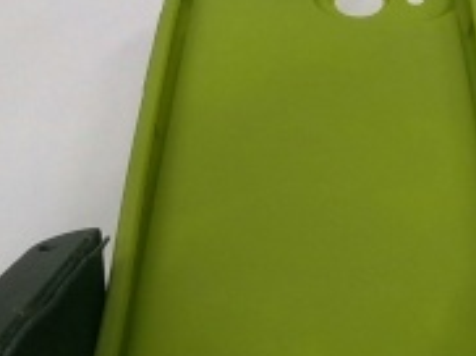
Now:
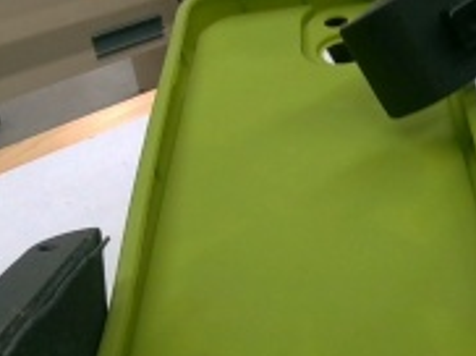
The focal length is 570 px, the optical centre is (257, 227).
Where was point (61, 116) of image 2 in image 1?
out of view
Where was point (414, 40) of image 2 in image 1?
moved
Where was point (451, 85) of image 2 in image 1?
moved
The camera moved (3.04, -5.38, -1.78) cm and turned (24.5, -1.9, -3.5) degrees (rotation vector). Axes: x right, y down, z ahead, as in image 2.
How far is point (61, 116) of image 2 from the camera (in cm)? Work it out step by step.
In image 1: out of view, so can't triangulate
Depth ≈ 213.0 cm
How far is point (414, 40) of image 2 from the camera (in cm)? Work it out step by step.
In image 1: it moved, so can't triangulate
Depth ≈ 11.7 cm
